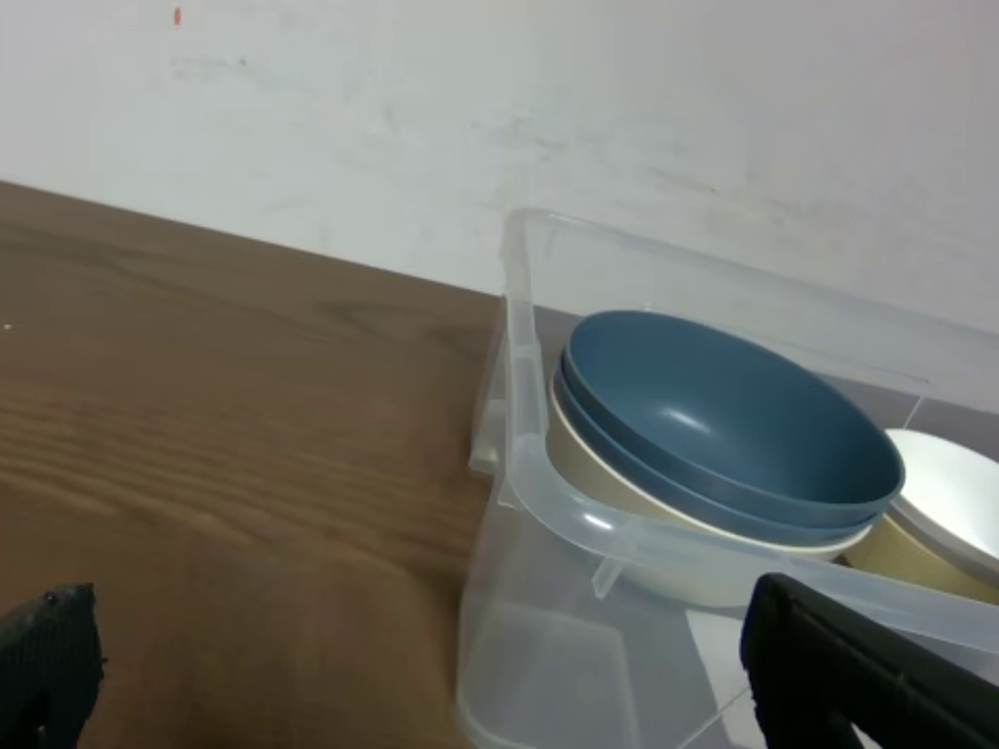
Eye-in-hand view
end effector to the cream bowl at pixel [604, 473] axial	181 mm
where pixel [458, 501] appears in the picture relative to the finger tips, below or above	Above
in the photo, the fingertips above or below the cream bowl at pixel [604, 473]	Below
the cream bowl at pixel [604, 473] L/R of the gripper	Right
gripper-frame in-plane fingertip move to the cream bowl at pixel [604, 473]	88 mm right, then 100 mm down
